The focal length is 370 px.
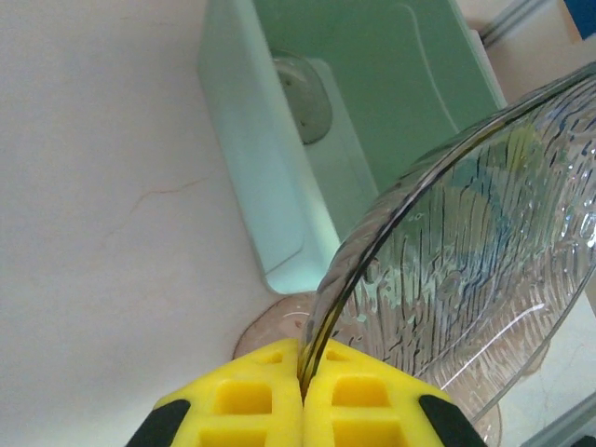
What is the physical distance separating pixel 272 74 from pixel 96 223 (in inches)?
9.01

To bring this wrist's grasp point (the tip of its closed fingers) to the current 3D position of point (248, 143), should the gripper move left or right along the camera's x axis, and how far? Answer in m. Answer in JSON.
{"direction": "left", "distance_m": 0.048}

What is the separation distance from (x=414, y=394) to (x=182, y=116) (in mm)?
420

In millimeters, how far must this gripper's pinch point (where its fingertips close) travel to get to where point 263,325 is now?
309

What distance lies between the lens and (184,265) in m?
0.376

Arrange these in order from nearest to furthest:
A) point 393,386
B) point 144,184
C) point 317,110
1. point 393,386
2. point 144,184
3. point 317,110

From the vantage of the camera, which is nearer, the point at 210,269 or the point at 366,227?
the point at 366,227

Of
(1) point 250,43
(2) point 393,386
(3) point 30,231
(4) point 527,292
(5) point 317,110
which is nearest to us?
(2) point 393,386

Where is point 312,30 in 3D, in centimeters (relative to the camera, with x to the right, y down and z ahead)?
(1.8, -25.3, 47.8)

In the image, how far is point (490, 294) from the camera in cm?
15.5

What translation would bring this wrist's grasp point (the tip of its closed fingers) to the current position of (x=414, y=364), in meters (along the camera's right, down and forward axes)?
(0.044, 0.020, 0.048)

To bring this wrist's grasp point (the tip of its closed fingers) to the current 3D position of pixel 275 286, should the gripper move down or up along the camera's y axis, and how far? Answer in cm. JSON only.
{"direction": "down", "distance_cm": 3.1}

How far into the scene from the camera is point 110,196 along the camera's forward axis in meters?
0.366

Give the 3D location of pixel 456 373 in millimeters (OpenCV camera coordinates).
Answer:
(68, 65, 156)

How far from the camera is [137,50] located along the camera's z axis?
1.389 feet

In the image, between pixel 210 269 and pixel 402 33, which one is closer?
pixel 210 269

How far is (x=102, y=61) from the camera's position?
1.320 ft

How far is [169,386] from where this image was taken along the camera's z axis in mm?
337

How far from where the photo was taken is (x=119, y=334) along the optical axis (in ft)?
1.094

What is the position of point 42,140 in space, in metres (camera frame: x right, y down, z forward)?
(-0.250, -0.081, 0.354)

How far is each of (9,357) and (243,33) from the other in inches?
12.43

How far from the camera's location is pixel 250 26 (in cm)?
25.8

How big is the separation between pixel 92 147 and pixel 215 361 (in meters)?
0.250

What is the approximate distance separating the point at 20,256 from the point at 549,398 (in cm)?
69.2

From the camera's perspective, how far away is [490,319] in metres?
0.159

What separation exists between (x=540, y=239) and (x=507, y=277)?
0.022 metres

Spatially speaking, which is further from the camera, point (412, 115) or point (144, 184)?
point (412, 115)
